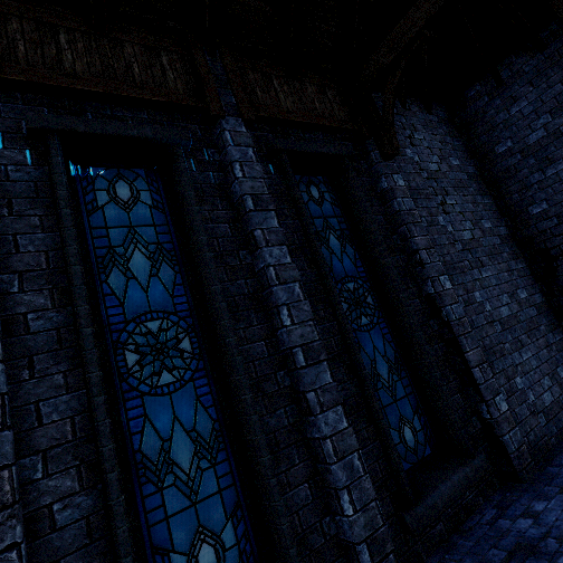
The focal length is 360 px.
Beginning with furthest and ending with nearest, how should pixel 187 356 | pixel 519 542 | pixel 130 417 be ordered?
pixel 519 542 > pixel 187 356 > pixel 130 417

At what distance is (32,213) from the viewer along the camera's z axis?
3266 mm

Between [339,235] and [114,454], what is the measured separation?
14.0ft

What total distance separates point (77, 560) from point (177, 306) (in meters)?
2.23

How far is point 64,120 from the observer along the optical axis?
141 inches

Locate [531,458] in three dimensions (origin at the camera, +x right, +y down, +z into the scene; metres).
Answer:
(3.59, 2.55, 5.48)

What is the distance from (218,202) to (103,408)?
2644 millimetres

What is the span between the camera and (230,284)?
415cm

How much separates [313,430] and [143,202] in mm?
3233

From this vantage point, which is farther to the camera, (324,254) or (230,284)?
(324,254)

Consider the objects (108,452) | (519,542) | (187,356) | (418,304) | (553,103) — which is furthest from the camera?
(553,103)

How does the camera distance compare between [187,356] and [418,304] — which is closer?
[187,356]

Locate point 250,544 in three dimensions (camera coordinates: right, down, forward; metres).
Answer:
(-0.31, 2.53, 3.54)

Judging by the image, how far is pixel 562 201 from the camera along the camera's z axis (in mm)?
7428

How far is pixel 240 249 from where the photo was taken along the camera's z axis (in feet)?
14.4

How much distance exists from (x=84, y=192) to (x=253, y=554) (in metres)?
4.10

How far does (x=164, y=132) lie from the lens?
4.21 meters

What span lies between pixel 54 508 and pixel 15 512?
0.36 metres

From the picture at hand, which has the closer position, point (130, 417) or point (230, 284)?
point (130, 417)

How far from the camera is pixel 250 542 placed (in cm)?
355

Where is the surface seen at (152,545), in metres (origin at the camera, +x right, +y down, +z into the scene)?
(-1.12, 2.27, 3.12)

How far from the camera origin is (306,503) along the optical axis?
3736 mm

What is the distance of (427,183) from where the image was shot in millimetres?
6990
